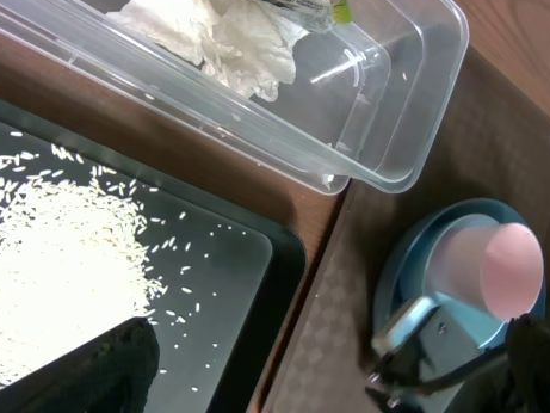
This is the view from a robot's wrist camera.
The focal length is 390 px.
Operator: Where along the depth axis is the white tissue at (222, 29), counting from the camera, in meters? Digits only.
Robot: 0.239
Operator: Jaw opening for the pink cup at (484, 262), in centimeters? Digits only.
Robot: 8.9
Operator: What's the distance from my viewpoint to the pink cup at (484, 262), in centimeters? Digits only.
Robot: 28.0
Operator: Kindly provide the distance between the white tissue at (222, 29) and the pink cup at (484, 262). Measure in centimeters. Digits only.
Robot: 23.8
